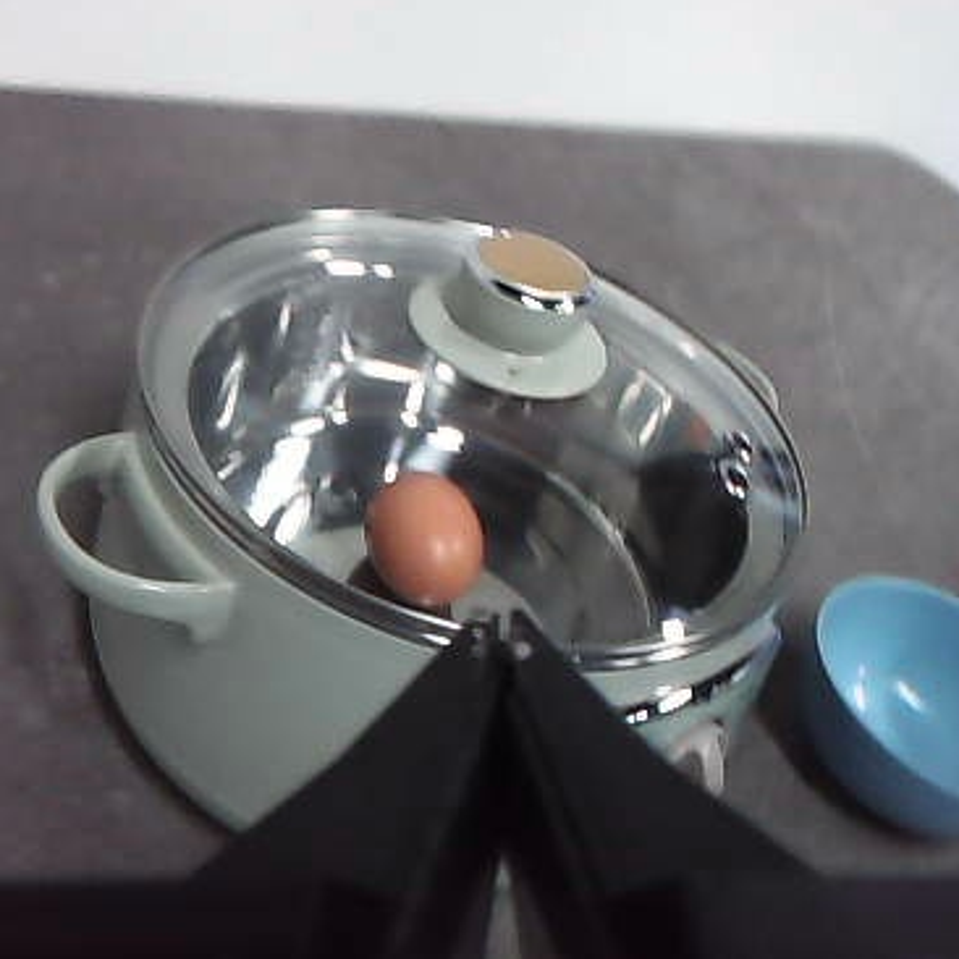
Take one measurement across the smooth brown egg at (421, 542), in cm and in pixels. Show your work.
Actual size ≈ 4.5 cm
Edges: (365, 542), (486, 542)
Size in the image = 486 - 365 = 121 px
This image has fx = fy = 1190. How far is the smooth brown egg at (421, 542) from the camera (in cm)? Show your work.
Distance = focal length · actual size / size in the image = 1190 · 4.5 / 121 = 44.3 cm
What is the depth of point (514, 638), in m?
0.128
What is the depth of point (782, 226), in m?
0.964
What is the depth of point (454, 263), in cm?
49.3
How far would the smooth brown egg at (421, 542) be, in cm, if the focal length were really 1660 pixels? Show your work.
Distance = focal length · actual size / size in the image = 1660 · 4.5 / 121 = 61.7 cm
